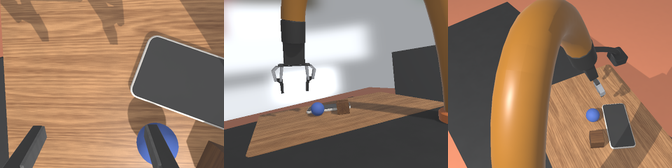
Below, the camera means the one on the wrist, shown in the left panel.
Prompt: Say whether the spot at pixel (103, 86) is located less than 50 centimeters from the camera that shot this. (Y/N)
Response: Y

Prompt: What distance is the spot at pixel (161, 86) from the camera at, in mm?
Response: 180 millimeters

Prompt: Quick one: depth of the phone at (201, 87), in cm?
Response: 17.8 centimeters

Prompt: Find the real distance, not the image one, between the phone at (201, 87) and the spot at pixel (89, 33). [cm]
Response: 14.0 centimeters

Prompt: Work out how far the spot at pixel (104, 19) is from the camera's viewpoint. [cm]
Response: 18.3 centimeters

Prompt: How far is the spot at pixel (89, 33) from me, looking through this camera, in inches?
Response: 7.3 inches

